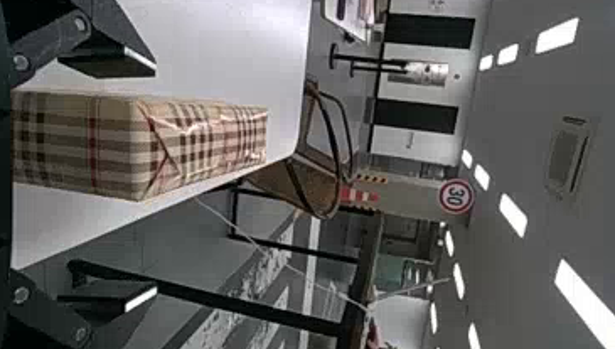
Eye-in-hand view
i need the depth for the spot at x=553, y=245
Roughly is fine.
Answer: 3.8 m
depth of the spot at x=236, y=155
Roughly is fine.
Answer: 0.2 m
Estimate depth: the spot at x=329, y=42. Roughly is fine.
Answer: 4.8 m
